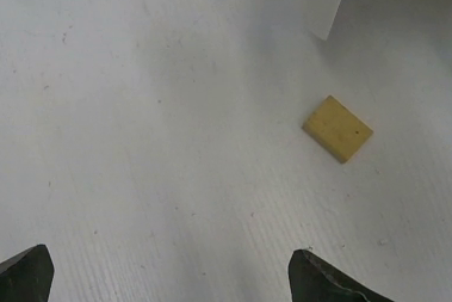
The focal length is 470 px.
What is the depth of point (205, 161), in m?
0.274
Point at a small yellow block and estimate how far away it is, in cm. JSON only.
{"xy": [333, 124], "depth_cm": 25.7}
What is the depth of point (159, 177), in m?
0.275
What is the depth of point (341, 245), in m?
0.261
